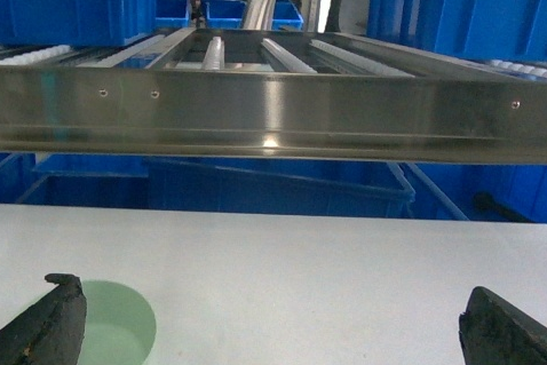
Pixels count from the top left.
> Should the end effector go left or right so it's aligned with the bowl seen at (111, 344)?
Left, I think.
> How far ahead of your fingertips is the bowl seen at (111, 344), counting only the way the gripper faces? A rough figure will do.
Something like 20 cm.
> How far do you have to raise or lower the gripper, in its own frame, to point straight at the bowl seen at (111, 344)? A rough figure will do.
Shift 25 cm down to line up.
